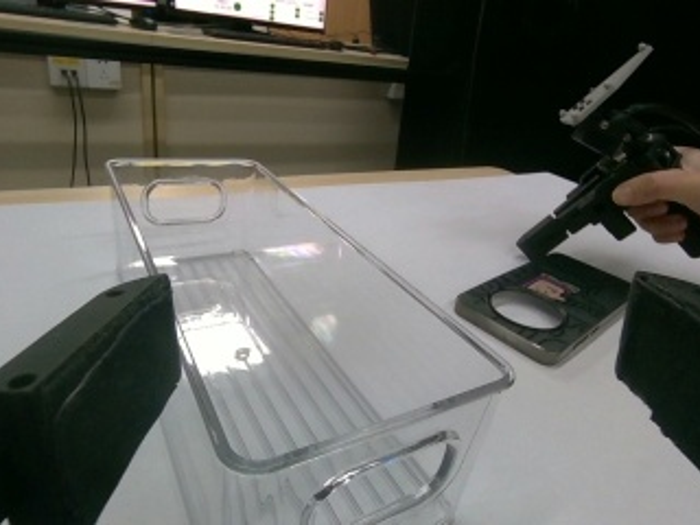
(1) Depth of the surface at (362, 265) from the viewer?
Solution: 0.228 m
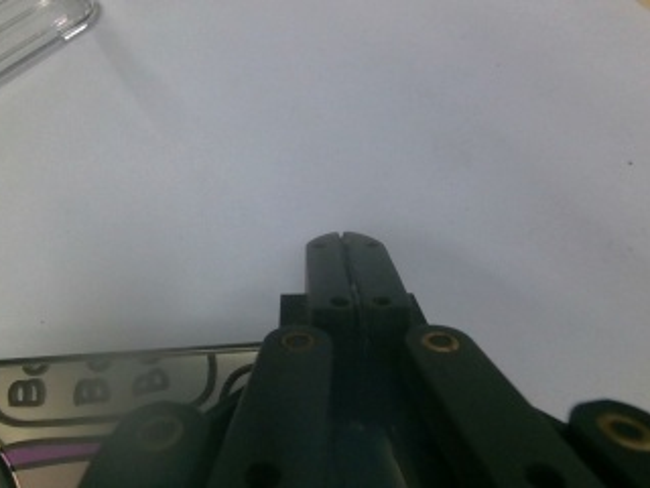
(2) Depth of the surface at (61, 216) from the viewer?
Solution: 0.120 m
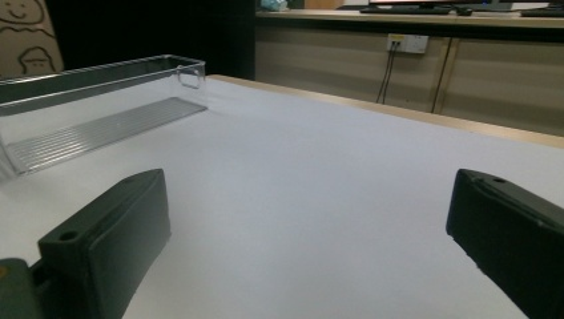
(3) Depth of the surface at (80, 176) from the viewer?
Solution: 0.291 m
